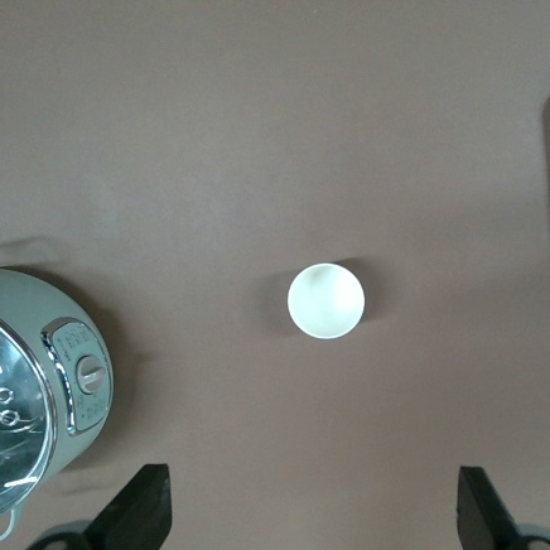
Input: Find how much the white cup located at (324,297) is above or below the end effector axis, per the wrist camera.
Options: 4.4 cm down | 4.4 cm up
Output: 4.4 cm up
Input: Can you tell how far the white cup located at (324,297) is from the camera?
Options: 22.7 cm | 49.2 cm | 10.5 cm
Output: 49.2 cm
